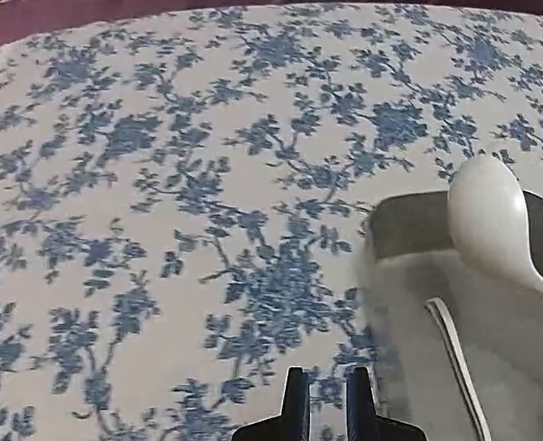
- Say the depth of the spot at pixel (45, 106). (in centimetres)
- 46.9 centimetres
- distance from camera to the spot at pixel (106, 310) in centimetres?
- 29.9 centimetres
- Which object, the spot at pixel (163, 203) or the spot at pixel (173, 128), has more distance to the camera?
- The spot at pixel (173, 128)
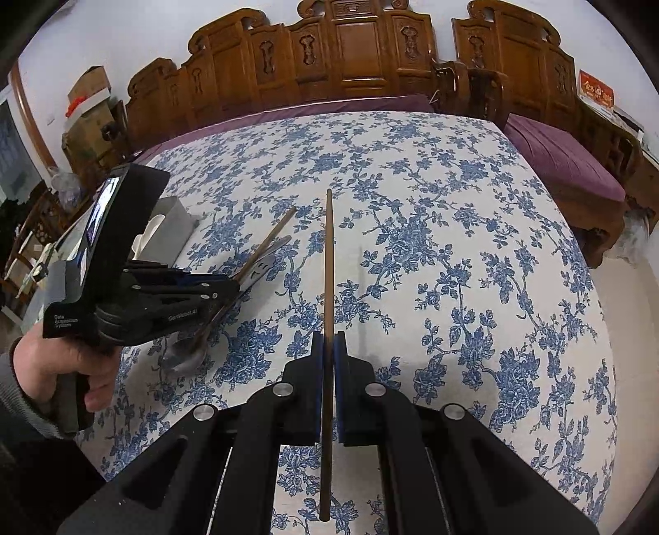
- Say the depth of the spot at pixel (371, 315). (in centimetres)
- 20.9 centimetres
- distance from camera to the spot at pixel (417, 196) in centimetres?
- 29.1 centimetres
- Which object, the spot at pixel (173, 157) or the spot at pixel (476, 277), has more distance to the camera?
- The spot at pixel (173, 157)
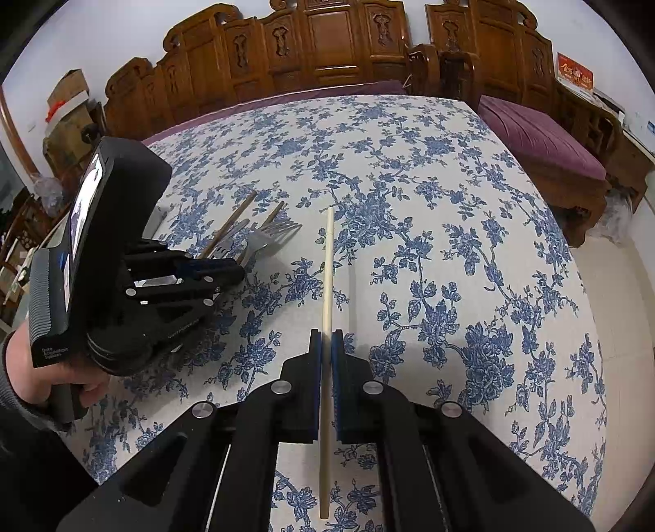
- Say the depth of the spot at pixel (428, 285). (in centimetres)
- 19.2 centimetres
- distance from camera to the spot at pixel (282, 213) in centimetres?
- 26.8 centimetres
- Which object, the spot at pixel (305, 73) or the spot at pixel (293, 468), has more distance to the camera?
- The spot at pixel (305, 73)
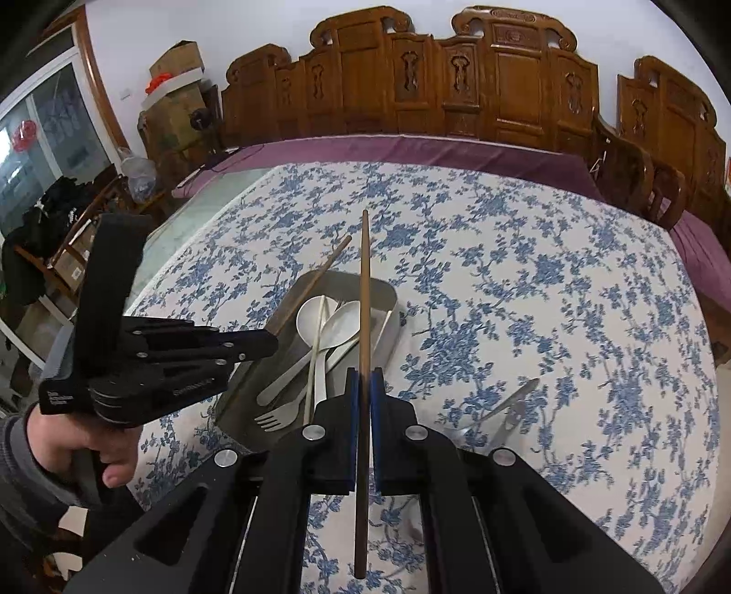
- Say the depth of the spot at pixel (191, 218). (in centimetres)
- 65.8 centimetres
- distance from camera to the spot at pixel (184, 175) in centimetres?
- 135.5 centimetres
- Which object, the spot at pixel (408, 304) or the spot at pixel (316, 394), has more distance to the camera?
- The spot at pixel (408, 304)
